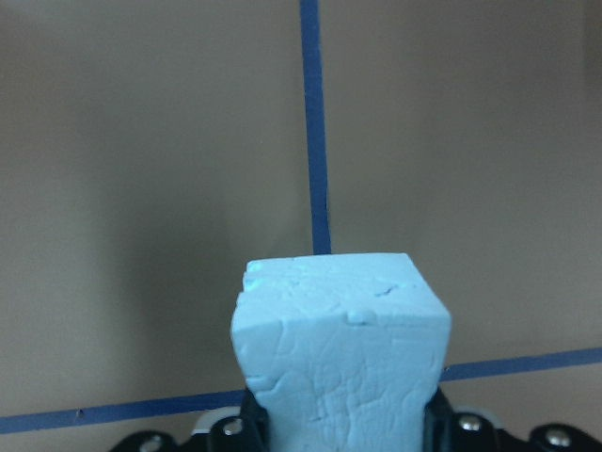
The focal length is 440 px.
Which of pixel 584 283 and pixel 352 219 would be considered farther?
pixel 584 283

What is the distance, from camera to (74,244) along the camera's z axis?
231 millimetres

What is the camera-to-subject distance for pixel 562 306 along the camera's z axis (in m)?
0.262

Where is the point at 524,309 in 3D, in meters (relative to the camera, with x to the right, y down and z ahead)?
(0.128, 0.050, 0.260)

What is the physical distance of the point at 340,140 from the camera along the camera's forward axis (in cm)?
22.9

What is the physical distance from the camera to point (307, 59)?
0.219 metres

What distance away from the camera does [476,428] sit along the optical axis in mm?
113

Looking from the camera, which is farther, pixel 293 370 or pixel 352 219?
pixel 352 219

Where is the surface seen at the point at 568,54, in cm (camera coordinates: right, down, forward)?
(13.5, -8.9, 22.8)

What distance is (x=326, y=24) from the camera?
216 mm

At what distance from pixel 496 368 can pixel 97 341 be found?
0.234 meters

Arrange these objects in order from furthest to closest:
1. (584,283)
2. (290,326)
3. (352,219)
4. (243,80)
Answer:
1. (584,283)
2. (352,219)
3. (243,80)
4. (290,326)

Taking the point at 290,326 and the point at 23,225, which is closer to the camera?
the point at 290,326

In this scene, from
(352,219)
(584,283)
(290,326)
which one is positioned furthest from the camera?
(584,283)

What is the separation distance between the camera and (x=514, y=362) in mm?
268

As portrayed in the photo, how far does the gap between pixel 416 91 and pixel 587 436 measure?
17.2cm

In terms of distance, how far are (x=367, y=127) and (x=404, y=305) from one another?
0.122m

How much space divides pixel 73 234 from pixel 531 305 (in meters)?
0.260

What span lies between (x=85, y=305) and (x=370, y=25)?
0.687 feet

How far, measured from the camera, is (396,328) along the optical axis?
0.130m

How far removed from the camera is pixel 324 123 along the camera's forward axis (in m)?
0.227

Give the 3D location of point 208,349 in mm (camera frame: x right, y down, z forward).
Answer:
(-57, 71, 250)

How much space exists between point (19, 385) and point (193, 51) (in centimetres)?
20.7
